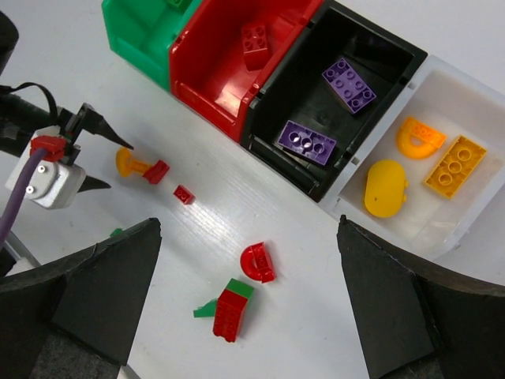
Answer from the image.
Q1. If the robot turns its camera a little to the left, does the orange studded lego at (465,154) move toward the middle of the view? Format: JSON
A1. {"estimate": "no"}

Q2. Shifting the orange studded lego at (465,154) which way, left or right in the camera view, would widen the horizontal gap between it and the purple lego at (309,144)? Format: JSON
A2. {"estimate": "right"}

